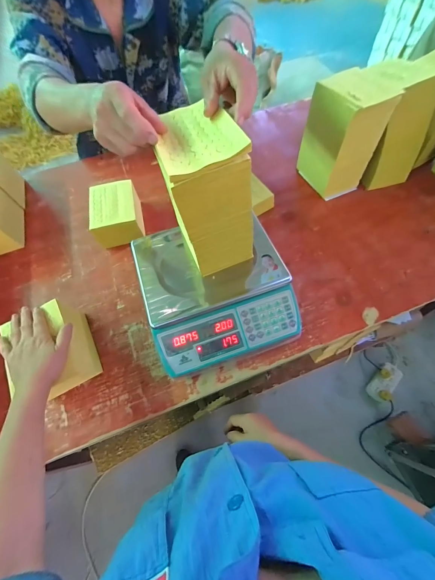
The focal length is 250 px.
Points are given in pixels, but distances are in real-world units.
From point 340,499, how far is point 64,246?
0.791m

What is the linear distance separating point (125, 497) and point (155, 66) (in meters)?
1.628

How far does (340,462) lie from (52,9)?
183.2cm

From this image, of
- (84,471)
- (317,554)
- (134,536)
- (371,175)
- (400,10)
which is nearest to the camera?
(317,554)

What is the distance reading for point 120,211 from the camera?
0.648 m

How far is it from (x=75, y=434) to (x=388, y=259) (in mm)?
799

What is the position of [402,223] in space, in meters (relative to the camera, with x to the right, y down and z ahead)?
(0.499, -0.178, 0.678)

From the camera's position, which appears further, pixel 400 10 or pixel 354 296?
pixel 400 10

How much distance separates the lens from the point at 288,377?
1.023m

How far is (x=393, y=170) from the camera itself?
69.4 cm

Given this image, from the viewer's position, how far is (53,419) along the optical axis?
50.1 cm

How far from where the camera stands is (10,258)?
0.689 meters

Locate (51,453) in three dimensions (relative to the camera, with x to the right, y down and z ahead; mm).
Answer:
(-307, 302, 464)

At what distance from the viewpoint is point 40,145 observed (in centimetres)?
219.4

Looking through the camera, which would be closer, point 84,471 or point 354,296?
point 354,296

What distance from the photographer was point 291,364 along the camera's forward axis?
1016 mm

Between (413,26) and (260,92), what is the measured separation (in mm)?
1077

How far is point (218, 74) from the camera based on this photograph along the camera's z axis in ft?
1.172

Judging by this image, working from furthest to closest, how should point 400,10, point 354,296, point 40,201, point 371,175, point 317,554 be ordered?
point 400,10 → point 40,201 → point 371,175 → point 354,296 → point 317,554

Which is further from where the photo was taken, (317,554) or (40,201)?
(40,201)

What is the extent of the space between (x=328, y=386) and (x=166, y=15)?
1533 millimetres

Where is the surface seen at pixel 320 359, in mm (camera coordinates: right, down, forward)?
(419, 284, 1022)

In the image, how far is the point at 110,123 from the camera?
1.117 feet
